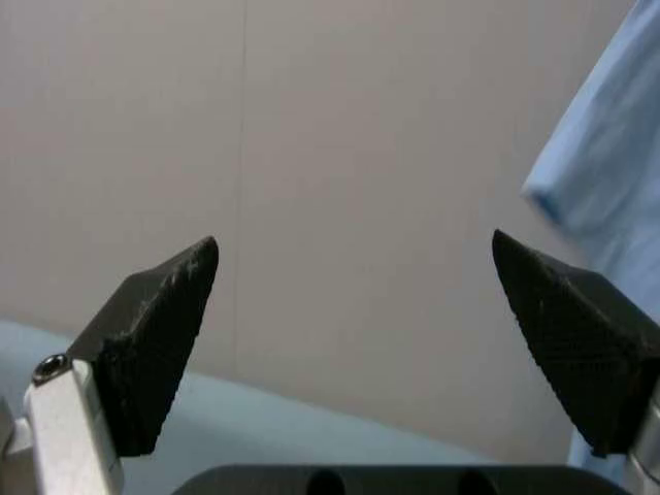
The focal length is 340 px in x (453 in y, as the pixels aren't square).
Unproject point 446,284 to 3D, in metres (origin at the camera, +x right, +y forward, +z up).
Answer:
(0.212, 0.592, -0.046)

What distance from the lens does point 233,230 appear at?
2.310ft

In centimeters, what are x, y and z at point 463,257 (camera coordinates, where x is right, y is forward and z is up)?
(23.9, 58.1, -1.0)

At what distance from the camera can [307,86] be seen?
642 millimetres

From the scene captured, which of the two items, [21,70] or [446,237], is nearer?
[446,237]

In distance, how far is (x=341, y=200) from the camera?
640 millimetres

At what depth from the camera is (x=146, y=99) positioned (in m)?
0.737

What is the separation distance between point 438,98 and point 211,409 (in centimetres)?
59.8

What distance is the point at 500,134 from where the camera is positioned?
1.812 ft

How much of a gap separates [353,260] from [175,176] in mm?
411

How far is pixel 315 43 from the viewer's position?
0.635 meters

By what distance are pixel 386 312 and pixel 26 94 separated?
0.961m

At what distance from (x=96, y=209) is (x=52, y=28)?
34.7 cm

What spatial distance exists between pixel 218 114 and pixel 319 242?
292 mm

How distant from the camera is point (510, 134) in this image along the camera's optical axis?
0.548m

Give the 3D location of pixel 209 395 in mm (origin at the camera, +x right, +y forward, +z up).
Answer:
(-230, 659, -216)

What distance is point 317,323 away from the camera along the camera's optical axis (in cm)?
67.3

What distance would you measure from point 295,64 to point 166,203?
0.362m

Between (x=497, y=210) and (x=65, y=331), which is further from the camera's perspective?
(x=65, y=331)

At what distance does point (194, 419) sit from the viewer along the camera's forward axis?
64.2cm

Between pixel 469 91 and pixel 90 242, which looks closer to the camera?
pixel 469 91
